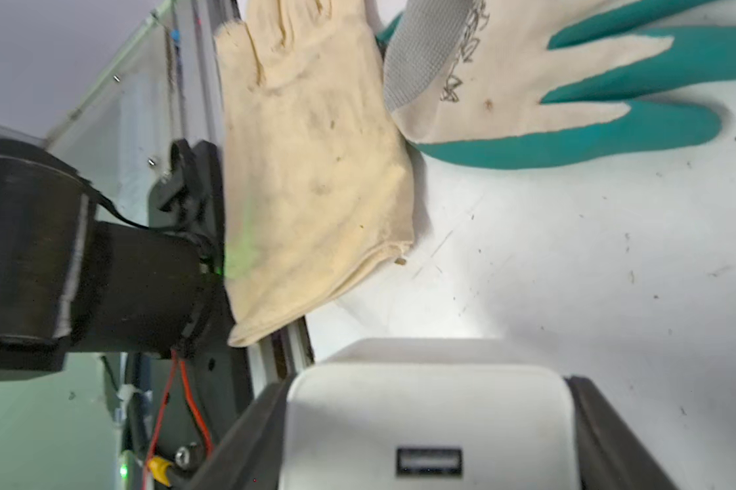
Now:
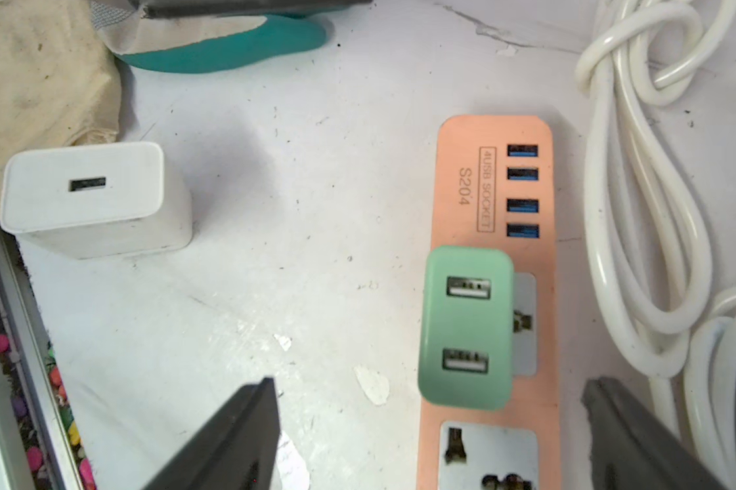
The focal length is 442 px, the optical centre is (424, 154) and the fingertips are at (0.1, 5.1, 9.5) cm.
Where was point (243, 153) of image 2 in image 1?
[576, 297]
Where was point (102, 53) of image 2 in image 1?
[394, 139]
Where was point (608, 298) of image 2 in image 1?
out of view
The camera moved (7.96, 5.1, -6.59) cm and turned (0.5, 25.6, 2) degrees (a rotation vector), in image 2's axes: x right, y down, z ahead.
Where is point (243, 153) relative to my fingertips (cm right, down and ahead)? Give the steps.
Same point in image 1: (576, 297)
Lens distortion: small
Without the rotation = (576, 297) rotated by (-0.5, -25.6, -2) degrees = (378, 292)
Shift in y = 292 - 153 = 139 px
Pixels from centre = 292 - 154 = 138 px
Depth = (focal length · move down - pixels from centre · move ahead) / shift = (442 · 5.1 - 138 · (-6.59)) / 139 = (2254.2 - (-909.42)) / 139 = 3163.62 / 139 = 22.8 cm
Right of the camera = (x - centre x) · depth / focal length = (243 - 424) · 22.8 / 442 = -9.3 cm
Down from the camera = (y - centre y) · depth / focal length = (153 - 154) · 22.8 / 442 = -0.1 cm
From the fingertips = (right, down, depth) - fingertips = (-9.3, -0.1, 22.8) - (0.1, 5.1, 9.5) = (-9.4, -5.2, 13.3) cm
Would closing now pinch that exact spot? no
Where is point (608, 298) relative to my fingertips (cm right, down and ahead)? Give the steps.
Same point in image 1: out of view, so can't triangulate
Estimated depth ≈ 14.5 cm
Right of the camera ≈ 6.1 cm
Down from the camera ≈ 4.4 cm
From the fingertips = (right, down, depth) - fingertips = (6.1, 4.4, 14.5) - (0.1, 5.1, 9.5) = (6.0, -0.7, 5.0) cm
Would closing now pinch that exact spot? no
